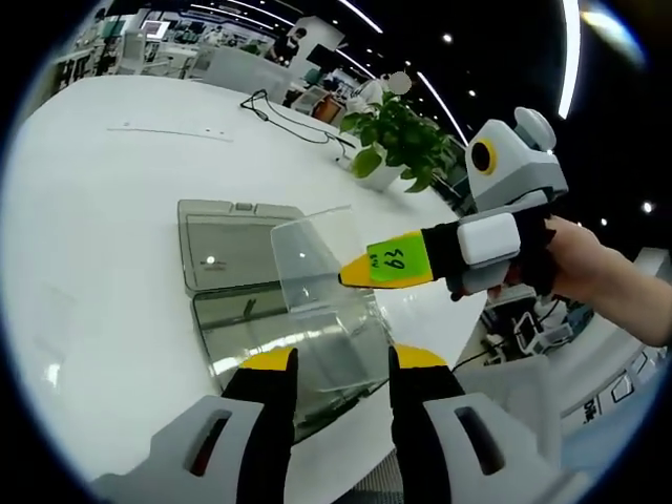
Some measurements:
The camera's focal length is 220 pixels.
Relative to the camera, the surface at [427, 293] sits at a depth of 414 mm.
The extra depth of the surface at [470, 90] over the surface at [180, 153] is 2688 mm.
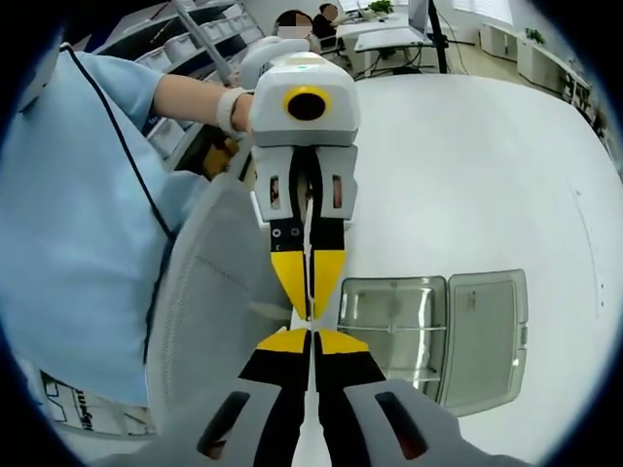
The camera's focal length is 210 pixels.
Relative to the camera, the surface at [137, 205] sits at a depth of 165 mm.
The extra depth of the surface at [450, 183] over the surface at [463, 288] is 85 mm.
